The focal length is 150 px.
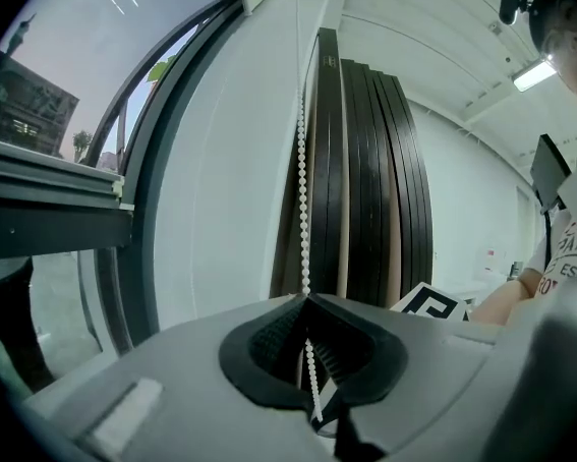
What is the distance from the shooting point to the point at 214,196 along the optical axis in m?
0.26

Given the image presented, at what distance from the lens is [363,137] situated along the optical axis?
0.39m

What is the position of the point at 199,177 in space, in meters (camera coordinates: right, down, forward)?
(-0.167, -0.098, 0.260)

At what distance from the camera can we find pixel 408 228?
0.38m

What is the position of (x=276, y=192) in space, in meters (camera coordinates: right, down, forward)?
(-0.021, -0.064, 0.254)

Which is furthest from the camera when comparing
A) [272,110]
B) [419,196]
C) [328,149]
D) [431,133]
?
[431,133]

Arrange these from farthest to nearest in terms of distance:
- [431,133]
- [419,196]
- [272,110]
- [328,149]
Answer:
[431,133] → [419,196] → [328,149] → [272,110]

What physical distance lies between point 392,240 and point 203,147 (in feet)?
1.73

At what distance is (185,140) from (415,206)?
0.62m

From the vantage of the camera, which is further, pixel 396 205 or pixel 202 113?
pixel 396 205

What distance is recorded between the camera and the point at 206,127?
25.4cm

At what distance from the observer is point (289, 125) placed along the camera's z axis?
245 mm

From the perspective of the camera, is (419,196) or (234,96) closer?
(234,96)

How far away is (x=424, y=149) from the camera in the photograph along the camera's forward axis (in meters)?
1.15

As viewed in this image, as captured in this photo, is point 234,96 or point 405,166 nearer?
point 234,96

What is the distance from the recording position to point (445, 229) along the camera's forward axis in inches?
45.14

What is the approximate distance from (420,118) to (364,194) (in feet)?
6.26

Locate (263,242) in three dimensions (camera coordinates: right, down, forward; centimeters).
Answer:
(-4.3, 2.0, 25.5)

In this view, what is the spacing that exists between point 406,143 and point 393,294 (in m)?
0.49

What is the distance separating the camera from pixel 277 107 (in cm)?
24.0

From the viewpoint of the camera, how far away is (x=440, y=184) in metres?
1.15

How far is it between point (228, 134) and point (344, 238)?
36.9cm

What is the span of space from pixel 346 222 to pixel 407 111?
1.593 feet
